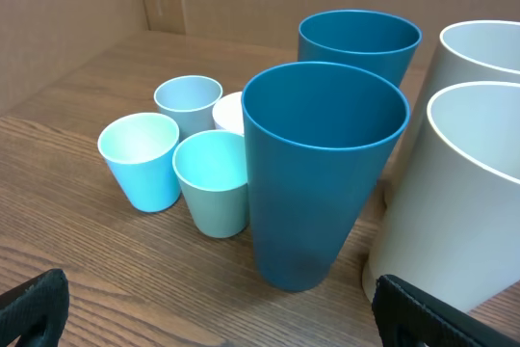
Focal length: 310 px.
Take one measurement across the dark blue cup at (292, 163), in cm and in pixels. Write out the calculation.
Actual size ≈ 8.1 cm
Edges: (245, 138), (365, 201)
Size in the image = √((365 - 245)² + (201 - 138)²) = 136 px
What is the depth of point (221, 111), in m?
0.320
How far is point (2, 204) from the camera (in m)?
0.355
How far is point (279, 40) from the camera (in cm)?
61.5
